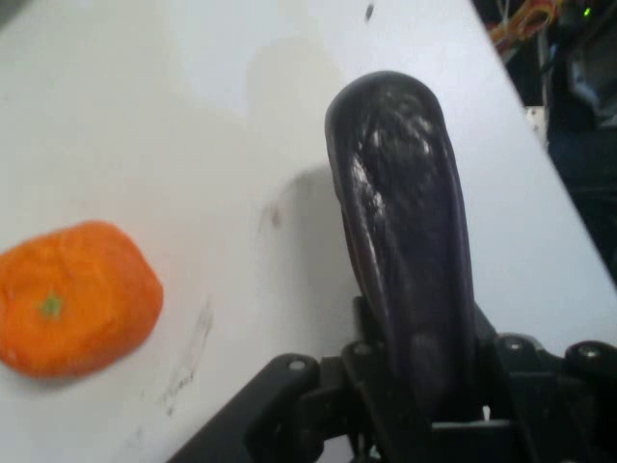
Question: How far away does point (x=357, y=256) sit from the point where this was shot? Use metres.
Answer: About 0.156m

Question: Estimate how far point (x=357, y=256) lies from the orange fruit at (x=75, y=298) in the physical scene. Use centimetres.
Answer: About 10.6cm

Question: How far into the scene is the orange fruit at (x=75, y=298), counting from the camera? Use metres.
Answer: About 0.204m

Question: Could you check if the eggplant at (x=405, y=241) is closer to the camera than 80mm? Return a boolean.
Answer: False

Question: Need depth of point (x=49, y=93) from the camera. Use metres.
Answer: About 0.254m

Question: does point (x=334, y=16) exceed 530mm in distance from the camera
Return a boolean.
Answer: False

